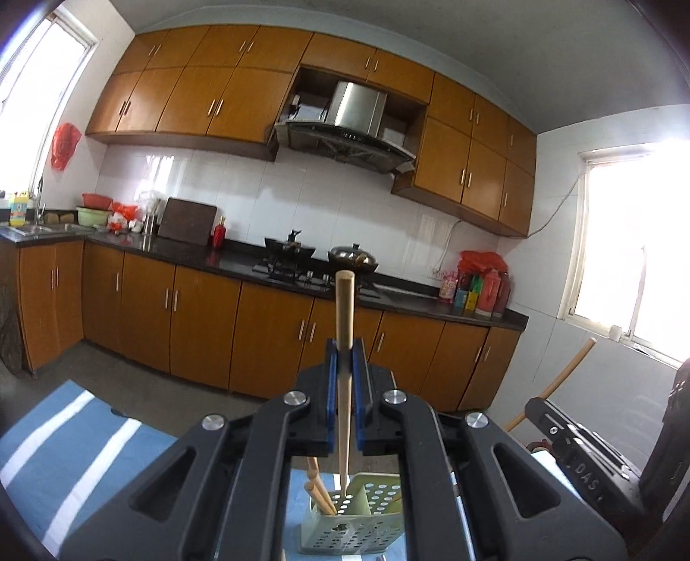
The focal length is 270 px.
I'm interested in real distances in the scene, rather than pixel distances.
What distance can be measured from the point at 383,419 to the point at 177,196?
2.11 meters

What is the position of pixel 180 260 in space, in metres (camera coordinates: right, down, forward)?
(-0.852, -0.109, 1.186)

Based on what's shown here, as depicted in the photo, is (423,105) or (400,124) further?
(400,124)

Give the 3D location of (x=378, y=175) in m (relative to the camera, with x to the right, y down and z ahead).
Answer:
(0.258, -0.792, 1.862)

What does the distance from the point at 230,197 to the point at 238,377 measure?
1215 mm

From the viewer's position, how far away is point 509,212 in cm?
170.0

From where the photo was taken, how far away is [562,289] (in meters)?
1.36

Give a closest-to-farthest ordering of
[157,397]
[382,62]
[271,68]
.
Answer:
[157,397] < [271,68] < [382,62]

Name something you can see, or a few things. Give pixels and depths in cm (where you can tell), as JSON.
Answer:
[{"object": "wok", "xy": [353, 254], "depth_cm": 154.7}, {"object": "dark countertop", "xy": [241, 259]}, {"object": "wooden chopstick", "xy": [345, 345], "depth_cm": 10.6}, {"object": "green perforated holder", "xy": [366, 526]}]

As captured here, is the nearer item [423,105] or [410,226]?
[423,105]

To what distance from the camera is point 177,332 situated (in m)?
1.24

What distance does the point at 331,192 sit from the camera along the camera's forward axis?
182.4 centimetres

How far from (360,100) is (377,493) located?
186.0cm

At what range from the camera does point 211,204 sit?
1.69m

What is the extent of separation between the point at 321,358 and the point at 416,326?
1.856 ft

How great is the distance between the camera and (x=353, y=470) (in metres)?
1.07

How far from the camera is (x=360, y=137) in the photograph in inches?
53.23

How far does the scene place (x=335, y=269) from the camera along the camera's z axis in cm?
160.1
